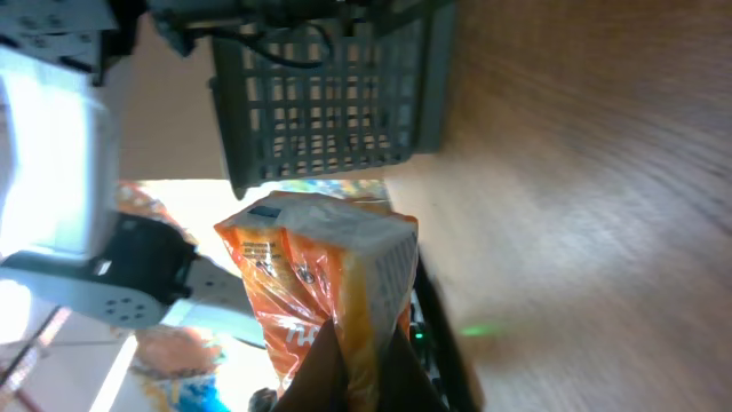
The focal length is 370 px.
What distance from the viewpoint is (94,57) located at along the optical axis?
0.21 metres

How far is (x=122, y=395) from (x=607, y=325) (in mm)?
3766

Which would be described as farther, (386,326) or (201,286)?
(201,286)

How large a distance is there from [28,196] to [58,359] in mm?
2940

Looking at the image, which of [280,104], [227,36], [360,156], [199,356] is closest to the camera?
[227,36]

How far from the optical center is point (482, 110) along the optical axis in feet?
1.22

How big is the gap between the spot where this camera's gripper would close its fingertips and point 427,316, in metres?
0.53

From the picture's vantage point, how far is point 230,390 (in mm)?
3170

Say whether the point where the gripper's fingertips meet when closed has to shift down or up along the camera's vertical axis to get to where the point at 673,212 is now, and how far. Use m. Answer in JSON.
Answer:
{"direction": "up", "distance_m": 0.031}

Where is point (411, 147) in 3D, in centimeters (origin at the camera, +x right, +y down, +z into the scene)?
(6.8, -8.1, 52.0)

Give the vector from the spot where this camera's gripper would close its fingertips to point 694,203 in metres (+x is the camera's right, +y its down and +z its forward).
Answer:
(0.147, -0.036, 0.068)

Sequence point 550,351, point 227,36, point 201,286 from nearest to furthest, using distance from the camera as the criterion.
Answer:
point 227,36 → point 550,351 → point 201,286

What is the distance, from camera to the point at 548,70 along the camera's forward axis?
26.4 cm

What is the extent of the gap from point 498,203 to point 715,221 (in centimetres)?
19.3

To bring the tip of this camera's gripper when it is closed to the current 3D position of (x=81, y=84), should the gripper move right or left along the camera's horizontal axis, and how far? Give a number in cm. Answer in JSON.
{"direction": "left", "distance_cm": 17.3}

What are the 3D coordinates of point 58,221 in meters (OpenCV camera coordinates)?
(-0.241, 0.013, 0.291)

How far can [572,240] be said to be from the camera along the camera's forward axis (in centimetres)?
24.4

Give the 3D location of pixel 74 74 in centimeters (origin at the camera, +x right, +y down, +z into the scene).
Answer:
(-17.4, -7.9, 22.3)

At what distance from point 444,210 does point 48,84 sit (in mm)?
415

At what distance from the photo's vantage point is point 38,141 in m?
0.25

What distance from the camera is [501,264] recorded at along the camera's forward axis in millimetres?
344

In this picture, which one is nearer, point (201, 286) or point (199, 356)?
point (201, 286)

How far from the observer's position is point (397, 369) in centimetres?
6.9

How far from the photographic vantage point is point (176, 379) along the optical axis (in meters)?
3.06

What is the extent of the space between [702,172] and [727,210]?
0.02 metres

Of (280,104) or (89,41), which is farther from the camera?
(280,104)

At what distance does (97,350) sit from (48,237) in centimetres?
309.5
